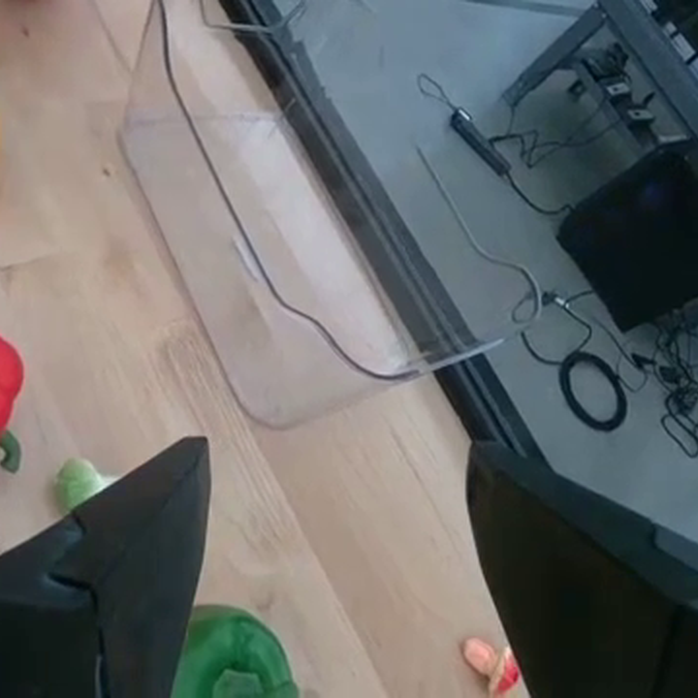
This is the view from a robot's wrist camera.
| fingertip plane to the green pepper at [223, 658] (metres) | 0.084 |
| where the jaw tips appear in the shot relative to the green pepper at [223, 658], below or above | above |
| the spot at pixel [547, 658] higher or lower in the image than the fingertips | lower |
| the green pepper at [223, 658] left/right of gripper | left |
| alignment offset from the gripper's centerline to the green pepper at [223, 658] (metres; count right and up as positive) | [-0.035, -0.134] |
